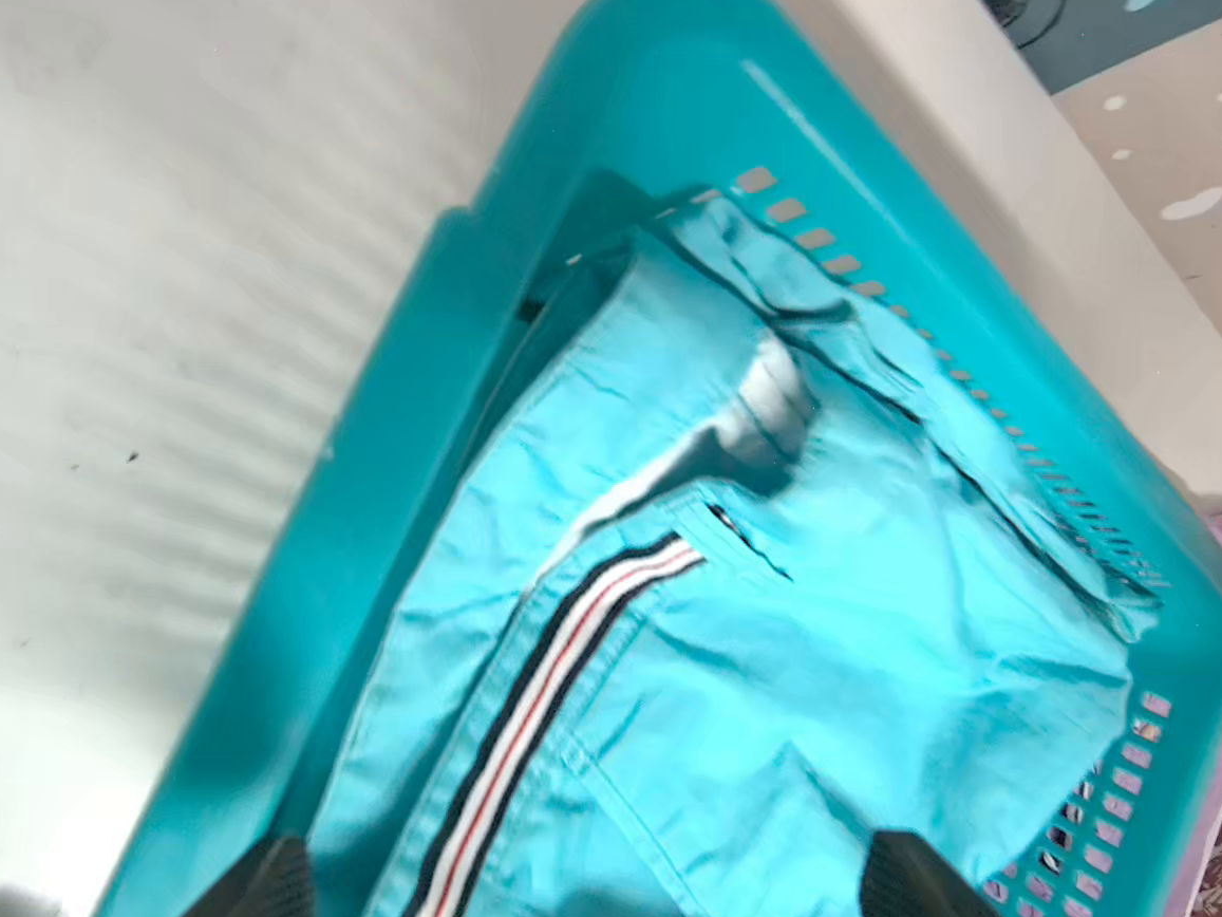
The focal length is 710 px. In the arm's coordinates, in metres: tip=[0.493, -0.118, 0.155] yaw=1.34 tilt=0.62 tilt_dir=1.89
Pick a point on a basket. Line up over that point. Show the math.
Basket: at (683, 95)
Going straight down, the gripper lands at: (352, 571)
Error right in the picture ≈ 0.050 m
Error up in the picture ≈ 0.109 m
Picture right, in the arm's axes = (cos(yaw), sin(yaw)) = (cos(1.34), sin(1.34)) = (0.229, 0.973)
Picture up, in the arm's axes = (-sin(yaw), cos(yaw)) = (-0.973, 0.229)
Move = error right × picture right + error up × picture up = 0.050 × (0.229, 0.973) + 0.109 × (-0.973, 0.229) = (-0.095, 0.074) m
Target = tip + move = (0.493, -0.118) + (-0.095, 0.074) = (0.398, -0.044) m
Distance to move = √((-0.095)² + 0.074²) = 0.120 m
Already lined up (within 0.02 m)? 0.120 ≥ 0.02, so no
